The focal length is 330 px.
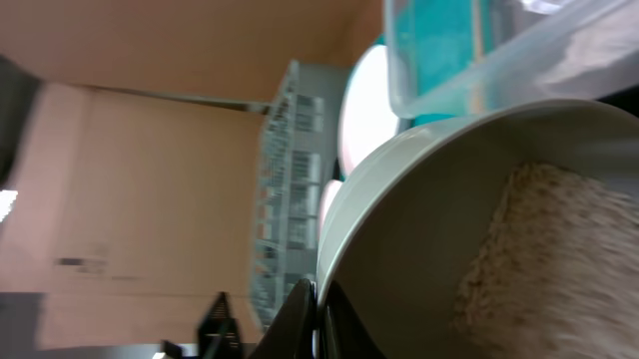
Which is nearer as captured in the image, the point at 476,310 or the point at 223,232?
the point at 476,310

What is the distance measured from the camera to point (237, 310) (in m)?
1.075

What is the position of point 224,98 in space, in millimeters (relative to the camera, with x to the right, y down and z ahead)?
(-282, -244, 989)

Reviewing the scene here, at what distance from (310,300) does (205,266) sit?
3.601 feet

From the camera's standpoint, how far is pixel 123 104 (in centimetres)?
108.2

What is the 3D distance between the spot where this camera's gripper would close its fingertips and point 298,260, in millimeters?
404

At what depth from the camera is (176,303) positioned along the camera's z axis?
103.6cm

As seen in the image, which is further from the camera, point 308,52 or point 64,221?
point 64,221

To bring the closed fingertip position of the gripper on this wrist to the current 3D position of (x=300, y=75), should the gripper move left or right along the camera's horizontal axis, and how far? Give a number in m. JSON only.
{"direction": "left", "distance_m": 0.027}

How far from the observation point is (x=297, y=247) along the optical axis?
1.610 ft

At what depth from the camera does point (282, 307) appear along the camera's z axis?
0.247 ft

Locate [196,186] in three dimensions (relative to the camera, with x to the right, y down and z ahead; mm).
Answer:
(-412, 31, 1110)

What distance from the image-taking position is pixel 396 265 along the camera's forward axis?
0.139m

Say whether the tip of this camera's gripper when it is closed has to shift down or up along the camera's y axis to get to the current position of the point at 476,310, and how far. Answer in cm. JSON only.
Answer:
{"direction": "down", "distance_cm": 2.4}

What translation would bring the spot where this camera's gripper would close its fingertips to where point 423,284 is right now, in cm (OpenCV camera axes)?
(4.8, 1.3, 5.0)

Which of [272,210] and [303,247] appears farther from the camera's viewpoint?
[272,210]

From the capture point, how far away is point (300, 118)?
0.529 metres

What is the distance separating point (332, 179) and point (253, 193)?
2.248 feet

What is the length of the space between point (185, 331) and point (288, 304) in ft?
3.713

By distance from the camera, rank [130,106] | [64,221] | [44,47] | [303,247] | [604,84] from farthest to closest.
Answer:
[130,106] → [64,221] → [44,47] → [303,247] → [604,84]

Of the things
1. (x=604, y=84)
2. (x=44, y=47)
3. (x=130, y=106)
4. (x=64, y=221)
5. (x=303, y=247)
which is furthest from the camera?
(x=130, y=106)

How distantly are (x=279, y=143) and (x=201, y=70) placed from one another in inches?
10.60

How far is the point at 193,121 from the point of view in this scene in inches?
45.02

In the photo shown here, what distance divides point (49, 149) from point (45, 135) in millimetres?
46

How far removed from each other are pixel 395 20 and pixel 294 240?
13.78 inches

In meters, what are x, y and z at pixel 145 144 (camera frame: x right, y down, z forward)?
(-0.575, -0.114, 1.083)

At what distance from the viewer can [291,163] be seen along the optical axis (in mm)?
517
